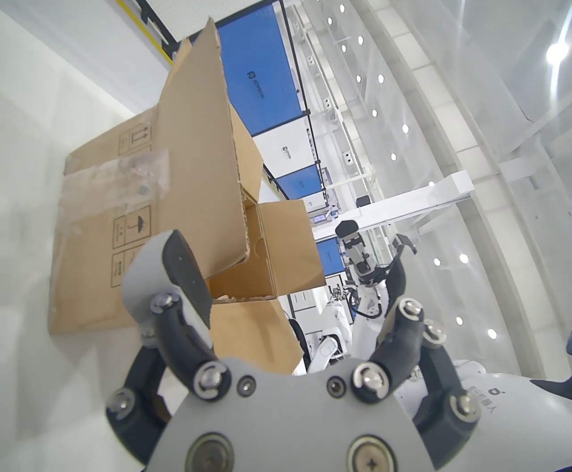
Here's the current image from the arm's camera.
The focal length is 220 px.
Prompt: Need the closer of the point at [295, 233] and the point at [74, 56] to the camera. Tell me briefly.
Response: Should be the point at [295, 233].

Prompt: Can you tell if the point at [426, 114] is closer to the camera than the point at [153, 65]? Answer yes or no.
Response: no

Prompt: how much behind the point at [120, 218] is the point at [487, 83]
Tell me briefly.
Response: It's 317.7 centimeters farther away.

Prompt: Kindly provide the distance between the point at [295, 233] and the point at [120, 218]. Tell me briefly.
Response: 35.2 centimeters or so.

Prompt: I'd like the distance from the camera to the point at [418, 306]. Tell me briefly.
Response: That's 8.1 centimeters.

